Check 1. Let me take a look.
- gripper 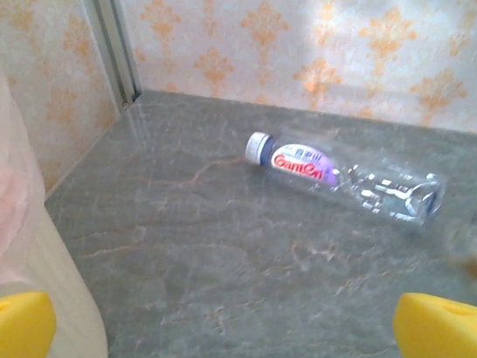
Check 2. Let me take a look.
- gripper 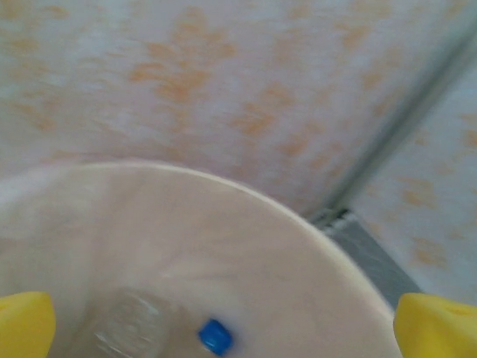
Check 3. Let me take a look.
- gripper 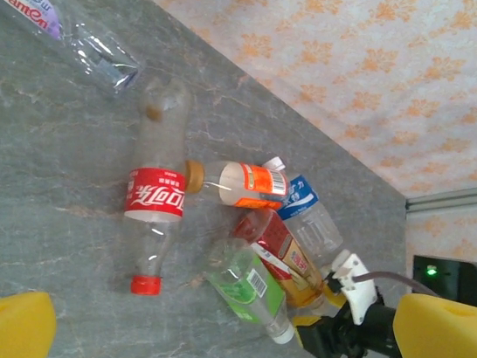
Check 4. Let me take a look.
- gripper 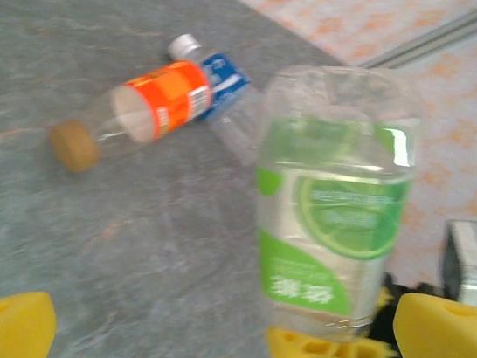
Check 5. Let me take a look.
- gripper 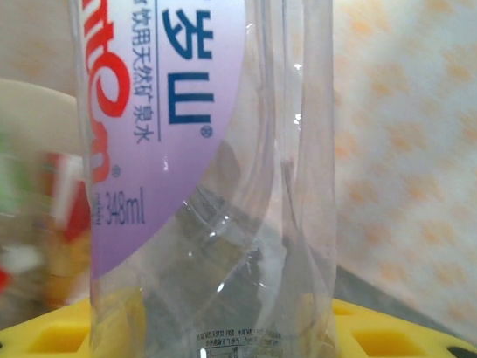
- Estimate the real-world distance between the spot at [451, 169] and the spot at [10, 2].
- 61 cm
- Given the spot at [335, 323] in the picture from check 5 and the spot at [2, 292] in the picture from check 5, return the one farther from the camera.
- the spot at [2, 292] in the picture from check 5
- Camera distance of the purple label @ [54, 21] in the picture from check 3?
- 32 cm
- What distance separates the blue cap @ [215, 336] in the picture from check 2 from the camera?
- 30 cm
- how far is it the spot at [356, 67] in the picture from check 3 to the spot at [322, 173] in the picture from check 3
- 20 cm
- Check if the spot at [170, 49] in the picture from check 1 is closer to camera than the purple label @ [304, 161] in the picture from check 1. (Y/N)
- N
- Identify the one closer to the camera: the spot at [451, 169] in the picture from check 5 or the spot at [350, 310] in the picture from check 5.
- the spot at [350, 310] in the picture from check 5
